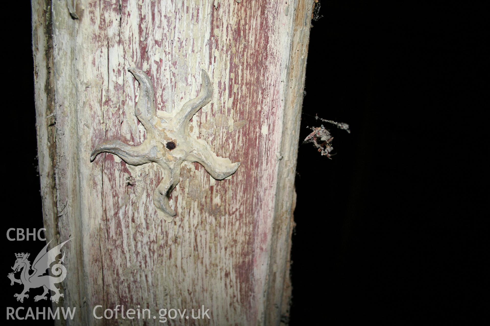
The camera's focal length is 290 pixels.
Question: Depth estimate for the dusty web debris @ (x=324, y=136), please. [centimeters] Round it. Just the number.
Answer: 19

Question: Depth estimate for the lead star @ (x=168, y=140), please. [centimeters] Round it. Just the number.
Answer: 16

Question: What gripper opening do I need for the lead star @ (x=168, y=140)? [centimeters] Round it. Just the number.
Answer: 8

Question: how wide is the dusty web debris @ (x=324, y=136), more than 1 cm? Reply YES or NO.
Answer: YES

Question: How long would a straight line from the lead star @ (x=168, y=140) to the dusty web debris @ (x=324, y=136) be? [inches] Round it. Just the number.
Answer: 4

